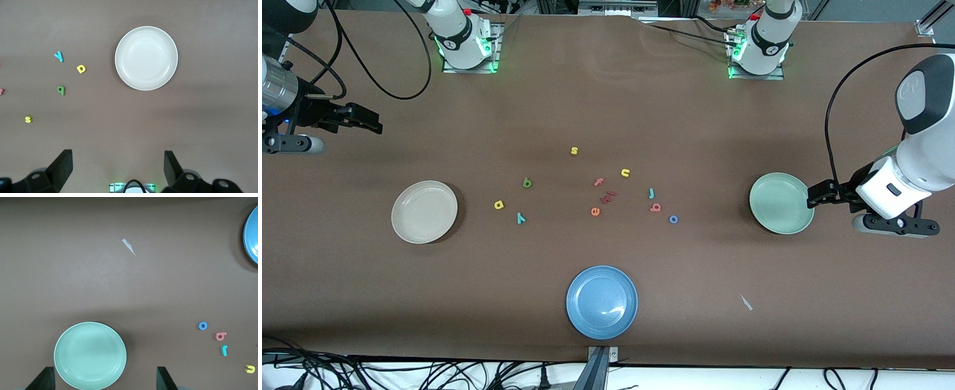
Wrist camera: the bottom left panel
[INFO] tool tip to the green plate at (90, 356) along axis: 32 cm
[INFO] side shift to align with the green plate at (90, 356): 7 cm to the left
